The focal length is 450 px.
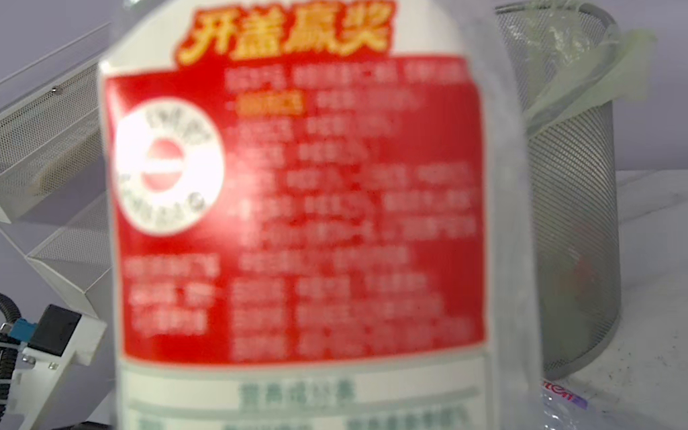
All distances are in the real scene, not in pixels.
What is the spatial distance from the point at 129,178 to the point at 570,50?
443mm

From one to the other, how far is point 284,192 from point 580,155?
0.328 m

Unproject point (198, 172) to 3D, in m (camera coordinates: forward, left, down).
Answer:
(0.058, 0.019, -0.005)

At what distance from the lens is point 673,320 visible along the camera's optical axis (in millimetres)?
457

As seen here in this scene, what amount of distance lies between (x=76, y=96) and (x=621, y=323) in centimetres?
77.8

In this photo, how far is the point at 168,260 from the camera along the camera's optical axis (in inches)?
2.32

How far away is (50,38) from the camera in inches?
26.52

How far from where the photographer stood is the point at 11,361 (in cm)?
33.0

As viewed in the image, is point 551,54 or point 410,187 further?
point 551,54

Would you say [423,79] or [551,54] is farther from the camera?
[551,54]

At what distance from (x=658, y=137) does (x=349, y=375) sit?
2.248 feet

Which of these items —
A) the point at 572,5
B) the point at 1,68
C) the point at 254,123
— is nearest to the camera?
the point at 254,123

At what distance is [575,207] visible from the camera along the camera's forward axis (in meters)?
0.354

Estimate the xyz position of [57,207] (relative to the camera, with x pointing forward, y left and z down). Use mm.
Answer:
(683, 436, -13)

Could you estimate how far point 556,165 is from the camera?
1.058 ft

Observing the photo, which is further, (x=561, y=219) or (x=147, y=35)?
(x=561, y=219)

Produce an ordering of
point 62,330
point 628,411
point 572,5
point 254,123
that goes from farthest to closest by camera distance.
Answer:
point 628,411, point 572,5, point 62,330, point 254,123

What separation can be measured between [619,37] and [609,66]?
4.3 centimetres

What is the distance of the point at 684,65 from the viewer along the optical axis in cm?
52.9

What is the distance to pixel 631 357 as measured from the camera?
0.449 meters

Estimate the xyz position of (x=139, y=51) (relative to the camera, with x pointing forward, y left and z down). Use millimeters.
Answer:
(60, 28, -21)

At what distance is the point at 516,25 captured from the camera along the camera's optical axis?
457mm

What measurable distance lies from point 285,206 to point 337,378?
21 mm
